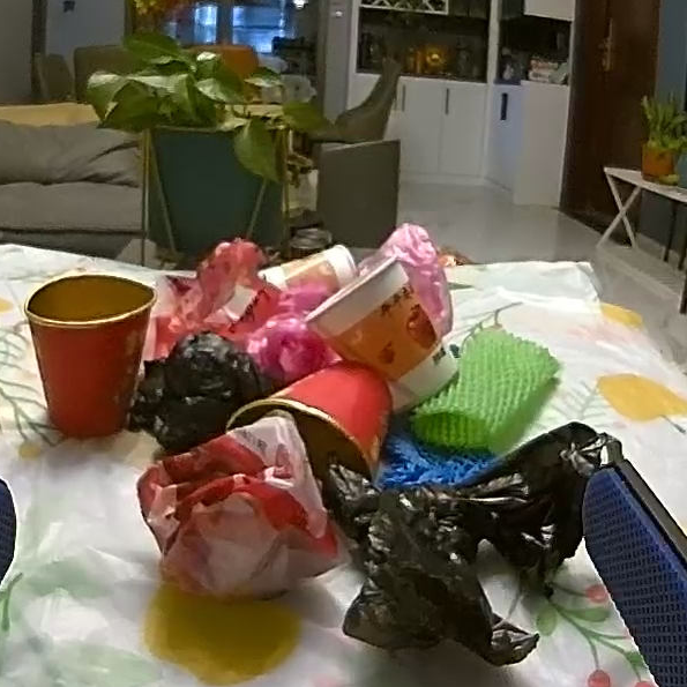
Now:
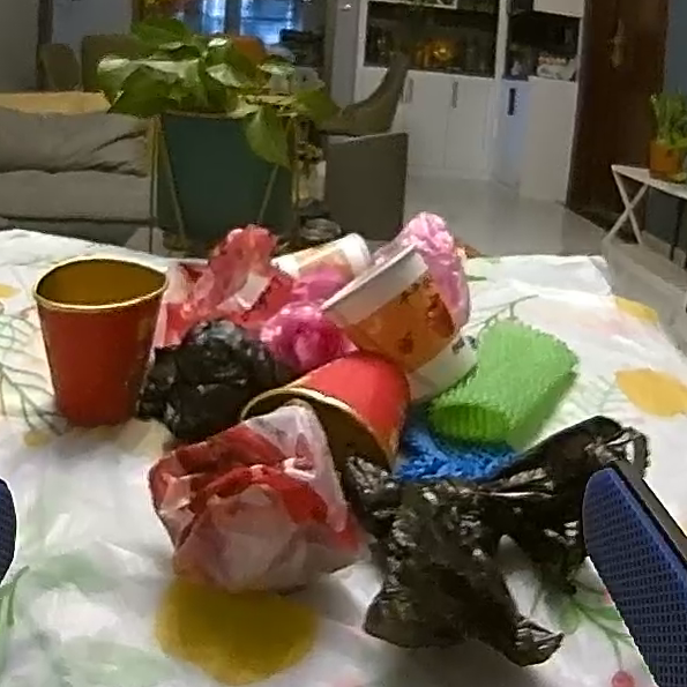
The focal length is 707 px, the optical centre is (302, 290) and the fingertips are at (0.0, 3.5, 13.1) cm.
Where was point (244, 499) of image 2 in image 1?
[226, 507]
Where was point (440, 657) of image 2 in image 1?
[419, 658]
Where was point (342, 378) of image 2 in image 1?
[325, 388]
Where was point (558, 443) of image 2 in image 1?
[534, 450]
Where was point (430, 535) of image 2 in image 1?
[404, 540]
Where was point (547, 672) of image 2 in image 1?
[524, 672]
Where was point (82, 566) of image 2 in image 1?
[74, 573]
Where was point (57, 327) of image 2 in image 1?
[48, 342]
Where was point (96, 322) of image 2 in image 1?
[86, 337]
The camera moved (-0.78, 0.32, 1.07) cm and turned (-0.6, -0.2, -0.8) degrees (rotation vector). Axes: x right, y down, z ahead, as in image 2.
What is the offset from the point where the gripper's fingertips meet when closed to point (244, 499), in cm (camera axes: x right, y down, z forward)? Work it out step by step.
Match in image 1: (226, 507)
Lens distortion: small
Corrected for the turn = (226, 507) rotated by (0.6, 0.2, 0.8) degrees = (226, 498)
Disparity in x = 226 − 244 = -18 px
Pixels from centre = 226 − 302 = -76 px
Depth = (focal length × move right − pixels from centre × move ahead) ÷ disparity = (707 × (-0.78) − (-76) × 1.07) ÷ (-18) = (-551.46 − (-81.32)) ÷ (-18) = -470.14 ÷ (-18) = 26.1 cm
Right of the camera ≈ -2.2 cm
Down from the camera ≈ 8.0 cm
From the fingertips = (right, down, depth) − fingertips = (-2.2, 8.0, 26.1) − (0.0, 3.5, 13.1) = (-2.2, 4.5, 13.0) cm
Is that point where the fingertips would close? no
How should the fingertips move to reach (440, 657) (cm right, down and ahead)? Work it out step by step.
Match in image 1: (419, 658)
Lens distortion: too large to triangulate
Depth by eye ≈ 25.3 cm
Right of the camera ≈ 5.6 cm
Down from the camera ≈ 14.8 cm
From the fingertips = (right, down, depth) − fingertips = (5.6, 14.8, 25.3) − (0.0, 3.5, 13.1) = (5.6, 11.3, 12.2) cm
Is that point where the fingertips would close? no
